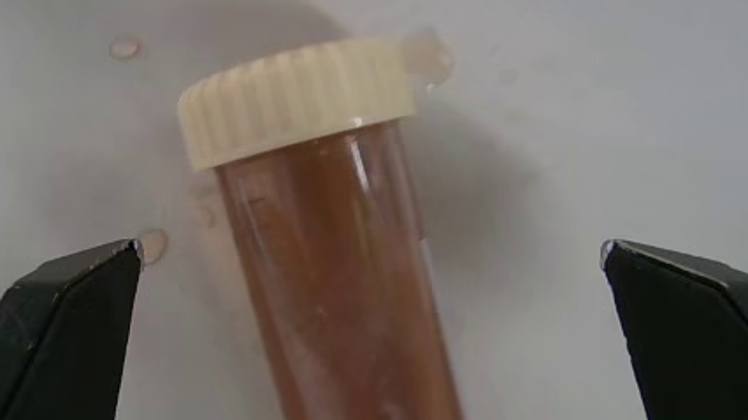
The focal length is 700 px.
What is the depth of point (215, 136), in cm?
10.1
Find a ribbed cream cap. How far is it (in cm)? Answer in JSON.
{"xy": [278, 101], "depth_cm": 9.8}
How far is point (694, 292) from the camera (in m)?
0.081
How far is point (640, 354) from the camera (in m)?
0.094
